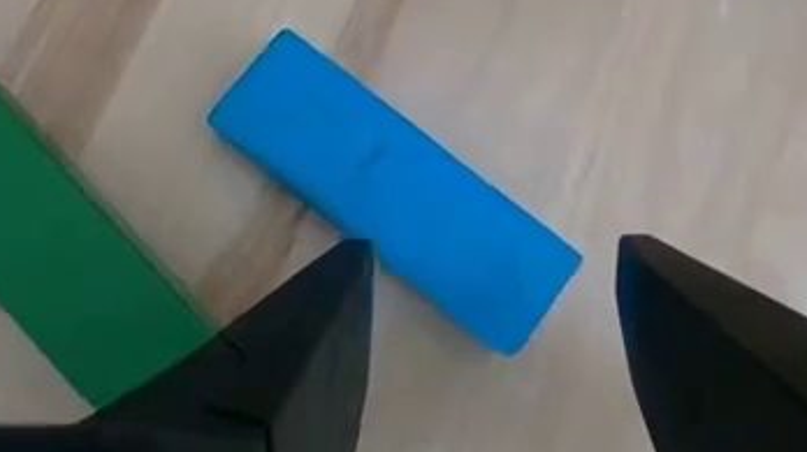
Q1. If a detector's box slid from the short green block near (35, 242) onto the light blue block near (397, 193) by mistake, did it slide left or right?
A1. right

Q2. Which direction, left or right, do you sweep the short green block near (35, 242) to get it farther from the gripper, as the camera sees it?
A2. left

